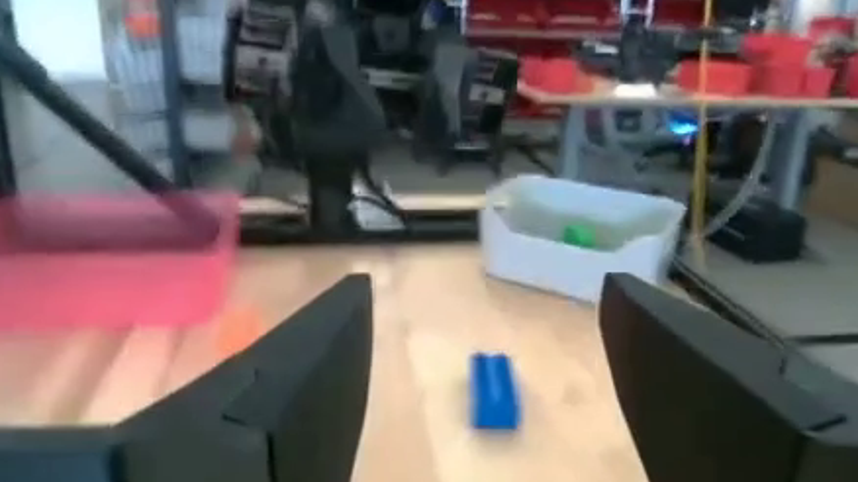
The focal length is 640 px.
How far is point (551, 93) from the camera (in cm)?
254.9
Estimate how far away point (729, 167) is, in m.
3.780
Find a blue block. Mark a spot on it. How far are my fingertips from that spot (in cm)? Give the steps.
Where the fingertips would meet: pixel (487, 296), depth ≈ 10.9 cm
Blue block: pixel (494, 394), depth ≈ 43.4 cm
Forward = object depth − fingertip depth = 43.4 − 10.9 = 32.5 cm
Right of the fingertips ≈ 3.6 cm
Down from the fingertips ≈ 12.3 cm
Distance = √(forward² + right² + down²) = √(32.5² + 3.6² + 12.3²) = 34.9 cm
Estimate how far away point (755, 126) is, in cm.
363.5
